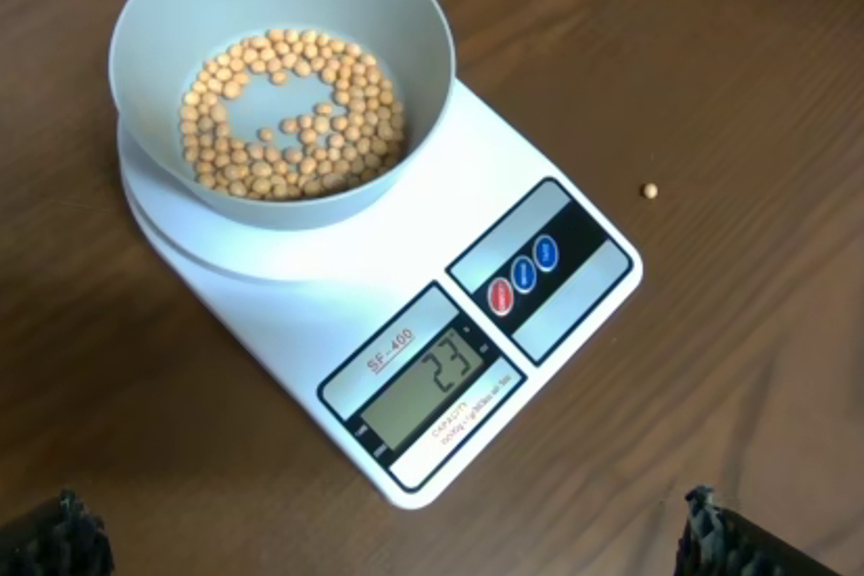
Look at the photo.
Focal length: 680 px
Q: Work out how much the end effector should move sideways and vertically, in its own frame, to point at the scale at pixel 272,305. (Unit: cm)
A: 4.9cm to the left, then 4.6cm down
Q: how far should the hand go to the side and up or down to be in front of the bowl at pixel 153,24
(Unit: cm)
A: 8.9cm to the left, then 5.6cm up
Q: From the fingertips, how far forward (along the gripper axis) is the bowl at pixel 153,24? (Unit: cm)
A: 19.6cm
